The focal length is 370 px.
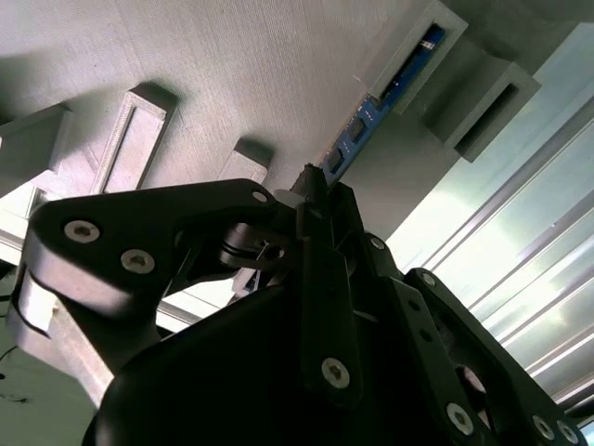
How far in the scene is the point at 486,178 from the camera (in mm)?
178

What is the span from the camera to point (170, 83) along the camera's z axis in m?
0.152

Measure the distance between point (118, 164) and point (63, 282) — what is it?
0.106 metres

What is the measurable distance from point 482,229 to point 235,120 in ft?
0.451

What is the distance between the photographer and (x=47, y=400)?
1506 mm

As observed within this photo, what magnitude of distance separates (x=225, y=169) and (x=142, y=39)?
0.060 metres

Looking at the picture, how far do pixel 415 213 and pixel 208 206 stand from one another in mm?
122

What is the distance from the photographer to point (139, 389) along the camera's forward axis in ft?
0.181

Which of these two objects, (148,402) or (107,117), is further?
(107,117)

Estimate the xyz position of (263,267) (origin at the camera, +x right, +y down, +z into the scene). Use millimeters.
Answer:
(-10, 14, 110)

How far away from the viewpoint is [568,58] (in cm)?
14.9

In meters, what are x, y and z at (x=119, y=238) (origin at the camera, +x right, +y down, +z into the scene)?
(-0.037, 0.004, 0.077)

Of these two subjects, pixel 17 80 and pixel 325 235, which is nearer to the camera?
pixel 325 235

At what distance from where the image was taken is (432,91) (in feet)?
0.497

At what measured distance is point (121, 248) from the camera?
0.246 ft

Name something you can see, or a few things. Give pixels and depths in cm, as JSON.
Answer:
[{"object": "ram", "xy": [371, 111], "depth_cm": 13.8}, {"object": "holder", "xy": [136, 139], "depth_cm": 15.5}]

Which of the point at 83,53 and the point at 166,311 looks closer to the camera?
the point at 83,53

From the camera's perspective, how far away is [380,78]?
0.420 feet
